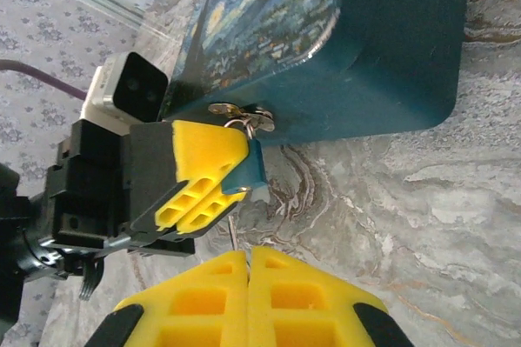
<question>Toward the blue night-sky tin near (382, 34): must the tiny blue padlock near (254, 166) shift left or right in the frame?
A) right
B) left</question>
<answer>A</answer>
<question>Pick farther or closer: relative to the camera, which way must the blue night-sky tin near (382, 34) move to reach the tiny blue padlock near (254, 166)?
A) farther
B) closer</question>
<answer>A</answer>
<question>Which direction on screen, down or up, brings the blue night-sky tin near (382, 34) to the tiny blue padlock near (254, 166)?
A) up
B) down</question>
<answer>B</answer>
